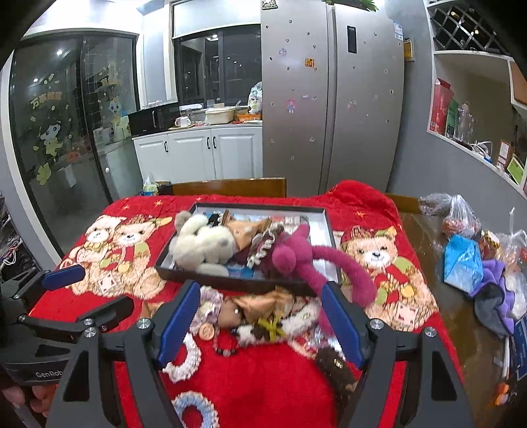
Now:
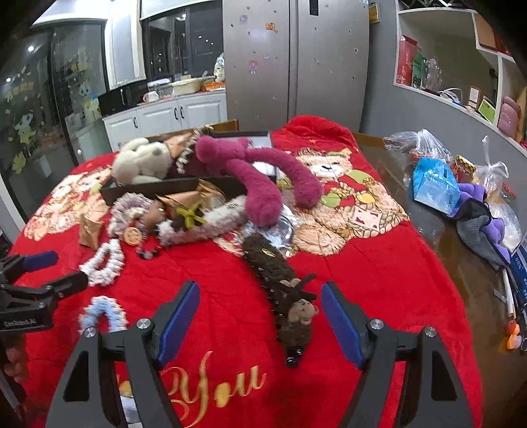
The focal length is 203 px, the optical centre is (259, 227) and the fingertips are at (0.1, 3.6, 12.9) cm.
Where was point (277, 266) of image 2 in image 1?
[345, 377]
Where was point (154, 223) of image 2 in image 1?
[231, 325]
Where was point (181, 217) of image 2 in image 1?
[264, 329]
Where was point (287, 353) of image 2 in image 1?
out of view
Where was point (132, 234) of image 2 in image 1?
[206, 330]
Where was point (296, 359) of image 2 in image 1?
out of view
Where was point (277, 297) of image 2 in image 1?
[344, 401]
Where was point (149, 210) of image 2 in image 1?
[221, 307]
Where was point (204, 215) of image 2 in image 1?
[283, 326]
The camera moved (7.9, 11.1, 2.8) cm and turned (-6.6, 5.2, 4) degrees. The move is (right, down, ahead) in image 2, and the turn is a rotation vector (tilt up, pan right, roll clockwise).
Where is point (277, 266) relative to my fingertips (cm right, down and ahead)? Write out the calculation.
In image 1: (345, 377)
Lens distortion: too large to triangulate
Estimated depth ~ 17.7 cm
Right of the camera = (x - centre x) * depth / focal length = (277 - 259) * 17.7 / 203 = 1.6 cm
Down from the camera = (y - centre y) * depth / focal length = (266 - 227) * 17.7 / 203 = 3.4 cm
Offset = (right, down, depth) - fingertips = (1.6, 3.4, 17.7) - (0.1, 3.6, 12.9) = (1.5, -0.2, 4.8) cm
Would the fingertips close on that exact spot? no
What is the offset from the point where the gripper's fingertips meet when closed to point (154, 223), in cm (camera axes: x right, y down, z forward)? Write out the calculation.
In image 1: (231, 325)
Lens distortion: too large to triangulate
Estimated depth ~ 22.9 cm
Right of the camera ~ -13.1 cm
Down from the camera ~ -0.5 cm
Offset = (right, down, depth) - fingertips = (-13.1, -0.5, 22.9) - (0.1, 3.6, 12.9) = (-13.2, -4.1, 10.0) cm
Would the fingertips close on that exact spot? no
